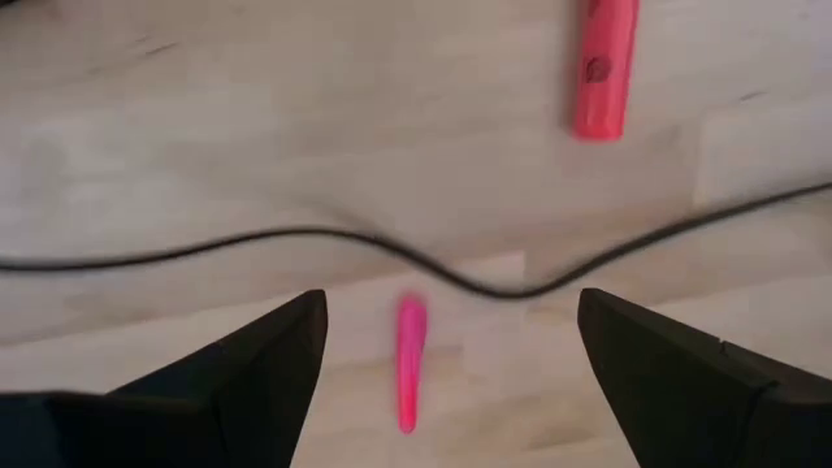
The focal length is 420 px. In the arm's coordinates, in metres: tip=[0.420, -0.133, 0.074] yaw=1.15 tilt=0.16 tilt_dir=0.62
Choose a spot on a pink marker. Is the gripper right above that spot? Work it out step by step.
Pink marker: pixel (411, 306)
Spot straight below the gripper: (418, 205)
Offset right in the picture ~ -0.004 m
Offset up in the picture ~ -0.049 m
Picture right, in the arm's axes = (cos(yaw), sin(yaw)) = (cos(1.15), sin(1.15)) = (0.408, 0.913)
Picture up, in the arm's axes = (-sin(yaw), cos(yaw)) = (-0.913, 0.408)
Move = offset right * picture right + offset up * picture up = -0.004 * (0.408, 0.913) + (-0.049) * (-0.913, 0.408) = (0.043, -0.024) m
Target = tip + move = (0.420, -0.133) + (0.043, -0.024) = (0.463, -0.157) m
Distance to move = sqrt(0.043**2 + (-0.024)**2) = 0.049 m
Lined up (within 0.02 m)? 0.049 >= 0.02, so no
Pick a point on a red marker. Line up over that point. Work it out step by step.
Red marker: pixel (602, 89)
Spot straight below the gripper: (418, 205)
Offset right in the picture ~ 0.064 m
Offset up in the picture ~ 0.050 m
Picture right, in the arm's axes = (cos(yaw), sin(yaw)) = (cos(1.15), sin(1.15)) = (0.408, 0.913)
Picture up, in the arm's axes = (-sin(yaw), cos(yaw)) = (-0.913, 0.408)
Move = offset right * picture right + offset up * picture up = 0.064 * (0.408, 0.913) + 0.050 * (-0.913, 0.408) = (-0.020, 0.079) m
Target = tip + move = (0.420, -0.133) + (-0.020, 0.079) = (0.400, -0.054) m
Distance to move = sqrt((-0.020)**2 + 0.079**2) = 0.081 m
Lined up before the move (within 0.02 m)? 0.081 >= 0.02, so no
